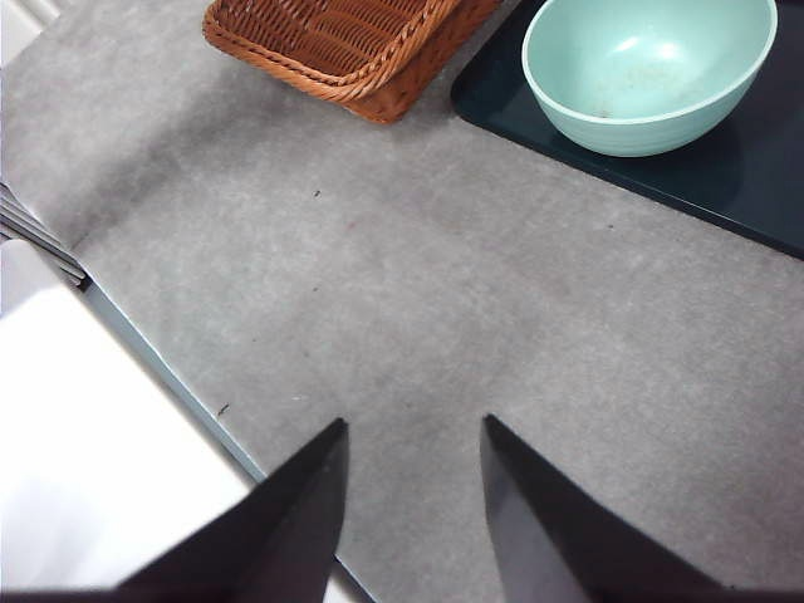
<question>do i go right to grab the bowl at (647, 69)?</question>
<answer>yes</answer>
<question>What's the forward offset of the bowl at (647, 69) from the fingertips along the tool axis?</question>
<answer>10.4 inches</answer>
<question>in the cam frame, jaws up or down toward the bowl at (647, 69)</question>
<answer>up</answer>
